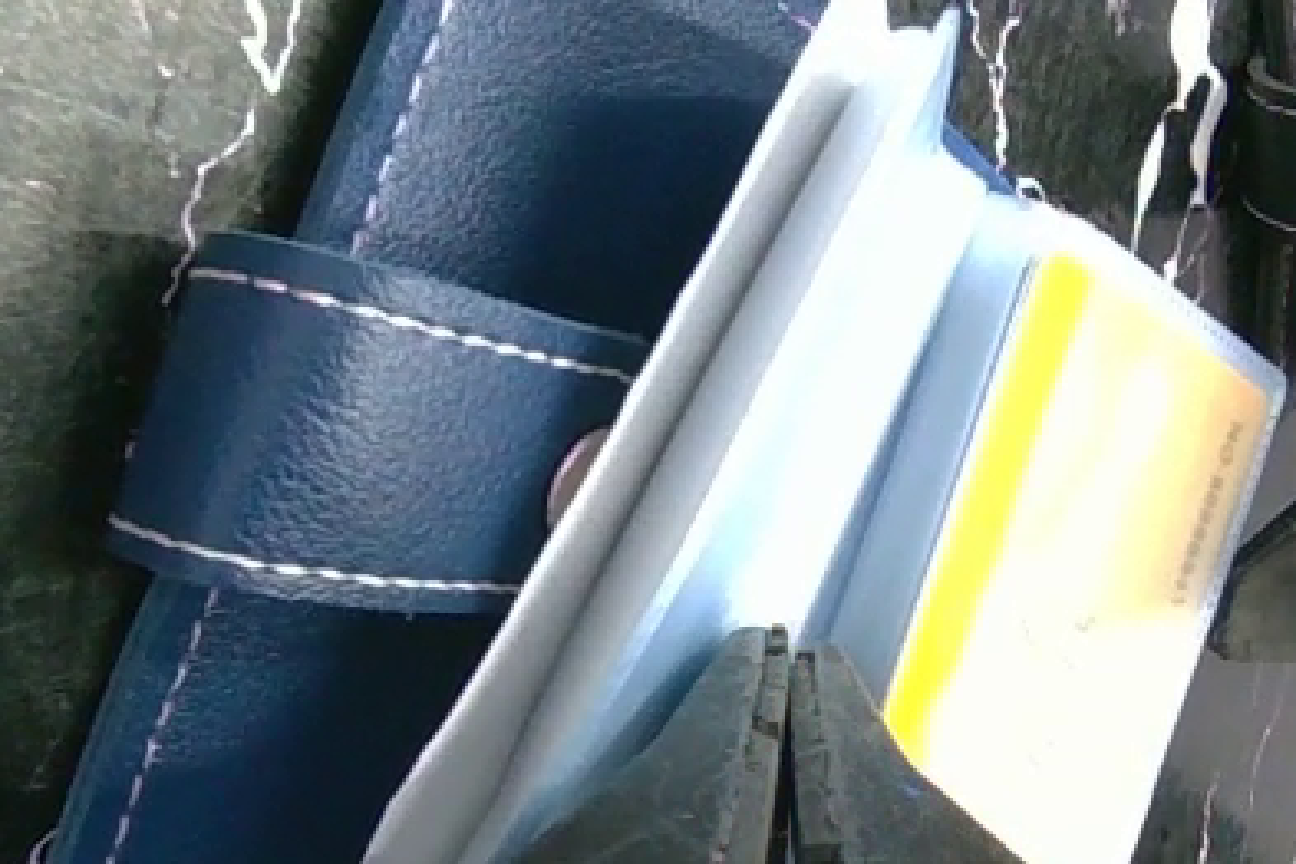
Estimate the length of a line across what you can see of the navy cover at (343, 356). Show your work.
Physical size: about 2.9 cm
Edges: (184, 269), (552, 470)
Size in the image = sqrt((552 - 184)^2 + (470 - 269)^2) = 419 px
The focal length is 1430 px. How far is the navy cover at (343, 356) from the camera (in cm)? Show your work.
Depth = focal length * physical size / size in the image = 1430 * 2.9 / 419 = 9.9 cm
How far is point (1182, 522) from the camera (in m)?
0.18
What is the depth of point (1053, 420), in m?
0.15
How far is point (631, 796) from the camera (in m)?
0.10
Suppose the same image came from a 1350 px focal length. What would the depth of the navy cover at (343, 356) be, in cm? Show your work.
Depth = focal length * physical size / size in the image = 1350 * 2.9 / 419 = 9.3 cm
